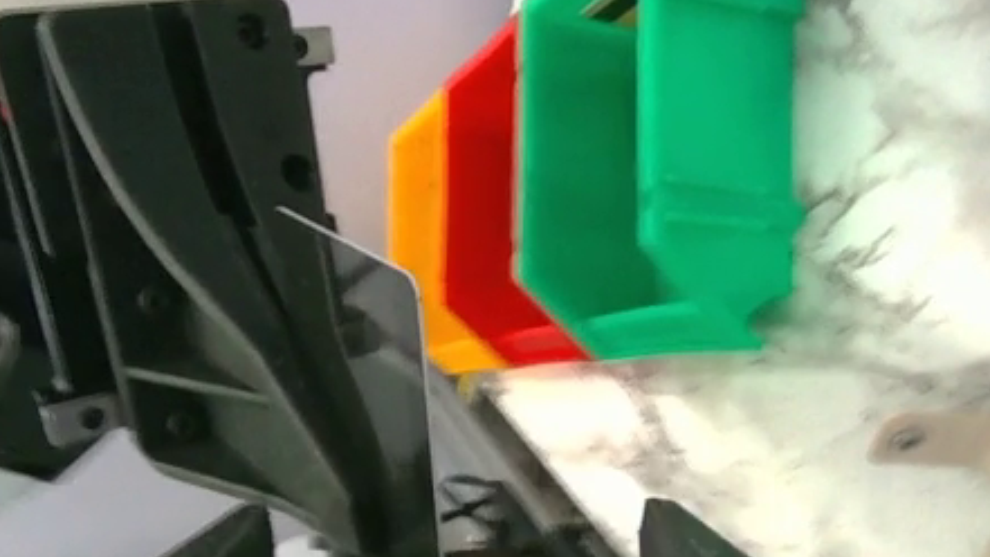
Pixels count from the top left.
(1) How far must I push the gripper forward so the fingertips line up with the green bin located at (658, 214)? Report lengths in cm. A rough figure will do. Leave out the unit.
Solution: 19
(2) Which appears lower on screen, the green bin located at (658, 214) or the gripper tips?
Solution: the gripper tips
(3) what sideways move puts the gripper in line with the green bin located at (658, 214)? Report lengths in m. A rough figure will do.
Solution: right by 0.07
